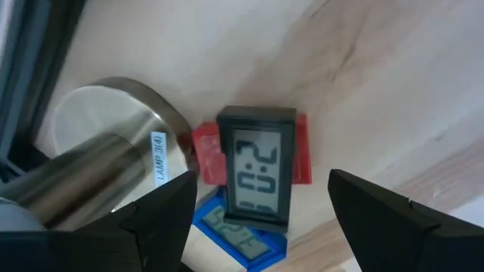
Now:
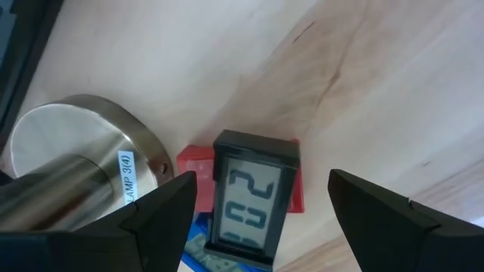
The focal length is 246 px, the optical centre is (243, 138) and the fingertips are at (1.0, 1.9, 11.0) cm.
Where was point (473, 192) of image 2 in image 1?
out of view
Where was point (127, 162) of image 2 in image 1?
[159, 142]
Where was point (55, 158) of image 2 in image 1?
[93, 136]
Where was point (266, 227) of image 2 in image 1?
[277, 191]
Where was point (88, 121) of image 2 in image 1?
[121, 101]
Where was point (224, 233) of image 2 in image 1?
[239, 203]
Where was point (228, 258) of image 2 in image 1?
[246, 225]
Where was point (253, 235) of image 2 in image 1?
[266, 201]
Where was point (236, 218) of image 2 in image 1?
[248, 187]
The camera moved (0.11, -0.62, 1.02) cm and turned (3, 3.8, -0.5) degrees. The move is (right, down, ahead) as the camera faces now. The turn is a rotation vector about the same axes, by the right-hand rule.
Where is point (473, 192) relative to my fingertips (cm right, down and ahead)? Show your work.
In image 1: out of view, so can't triangulate
Estimated depth ~ 12.1 cm
Right of the camera ~ 11.5 cm
Down from the camera ~ 2.7 cm
Offset = (right, down, depth) - fingertips = (11.5, 2.7, 12.1) - (1.0, 1.9, 11.0) = (10.5, 0.8, 1.1) cm
Between the fingers? no
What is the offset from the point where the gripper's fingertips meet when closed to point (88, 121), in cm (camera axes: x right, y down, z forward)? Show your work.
In image 1: (121, 101)
Lens distortion: small
Without the rotation = (121, 101) rotated by (-3, -3.8, 0.5) degrees = (101, 112)
Parallax in x = 101 - 88 = 13 px
Pixels from centre = 101 - 243 = -142 px
Depth = (focal length * move right - pixels from centre * move ahead) / parallax = (246 * 0.11 - (-142) * 1.02) / 13 = (27.06 - (-144.84)) / 13 = 171.9 / 13 = 13.2 cm
Right of the camera = (x - centre x) * depth / focal length = (88 - 243) * 13.2 / 246 = -8.3 cm
Down from the camera = (y - centre y) * depth / focal length = (121 - 138) * 13.2 / 246 = -0.9 cm
Offset = (right, down, depth) - fingertips = (-8.3, -0.9, 13.2) - (1.0, 1.9, 11.0) = (-9.3, -2.8, 2.2) cm
Between the fingers? no
